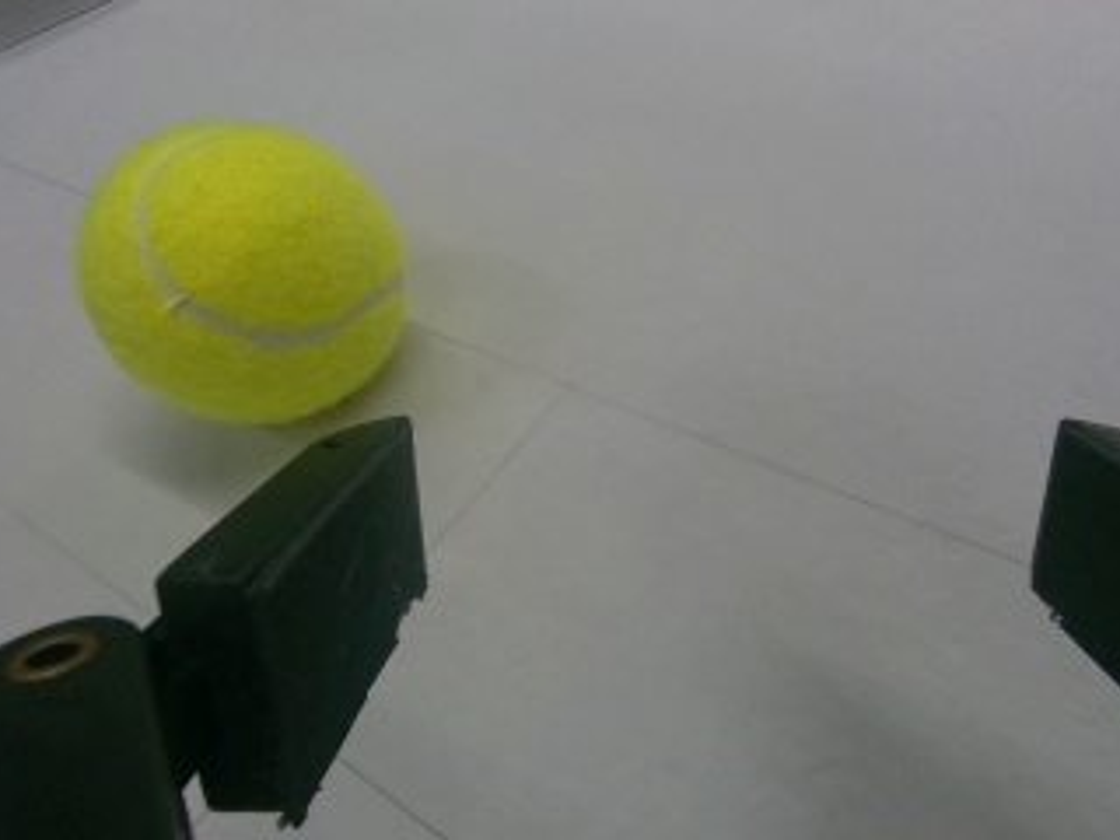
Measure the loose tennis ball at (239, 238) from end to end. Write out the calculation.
Physical span ≈ 6.3 cm
Endpoints: (239, 124), (239, 421)
Span in pixels = 421 − 124 = 297 px
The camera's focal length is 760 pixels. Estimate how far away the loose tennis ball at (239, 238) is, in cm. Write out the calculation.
Distance = focal length × physical span ÷ span in pixels = 760 × 6.3 ÷ 297 = 16.1 cm
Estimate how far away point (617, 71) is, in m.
0.296
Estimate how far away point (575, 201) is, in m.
0.241
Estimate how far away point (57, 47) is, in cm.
36.9
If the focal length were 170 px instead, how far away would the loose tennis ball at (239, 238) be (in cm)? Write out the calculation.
Distance = focal length × physical span ÷ span in pixels = 170 × 6.3 ÷ 297 = 3.6 cm
